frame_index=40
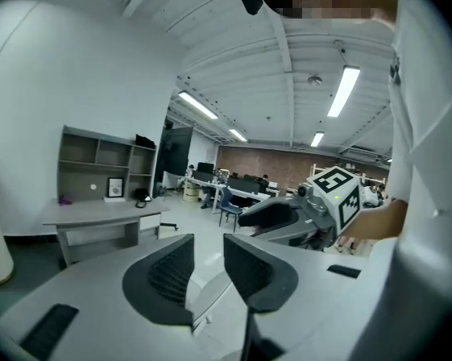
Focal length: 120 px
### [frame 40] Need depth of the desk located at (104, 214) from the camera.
2.1 feet.

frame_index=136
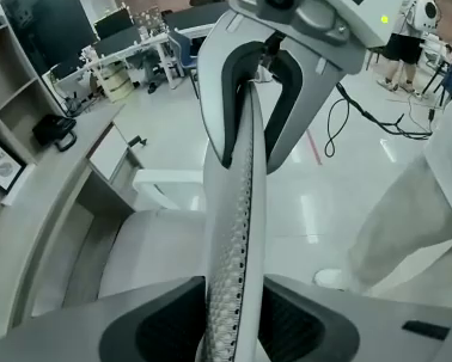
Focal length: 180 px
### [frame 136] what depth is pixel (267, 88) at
6.7 feet.

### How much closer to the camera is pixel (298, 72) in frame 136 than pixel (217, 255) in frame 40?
4.9 feet.

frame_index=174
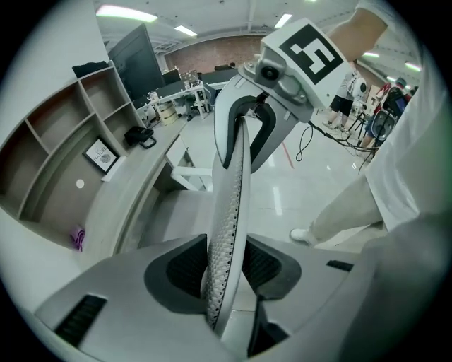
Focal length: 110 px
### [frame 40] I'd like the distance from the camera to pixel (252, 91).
7.3 feet.

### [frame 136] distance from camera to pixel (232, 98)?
0.4 feet.

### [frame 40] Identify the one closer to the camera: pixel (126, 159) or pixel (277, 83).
Pixel (126, 159).

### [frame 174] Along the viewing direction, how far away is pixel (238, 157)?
0.4 feet.

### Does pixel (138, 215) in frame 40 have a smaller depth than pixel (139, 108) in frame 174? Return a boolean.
True

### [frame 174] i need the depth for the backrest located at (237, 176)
0.3 feet.

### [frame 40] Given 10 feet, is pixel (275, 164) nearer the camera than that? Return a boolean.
False

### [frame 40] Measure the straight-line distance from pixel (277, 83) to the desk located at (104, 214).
9.9 feet.

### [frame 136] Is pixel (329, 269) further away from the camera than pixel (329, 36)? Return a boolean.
True

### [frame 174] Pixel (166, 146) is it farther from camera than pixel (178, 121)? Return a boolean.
False

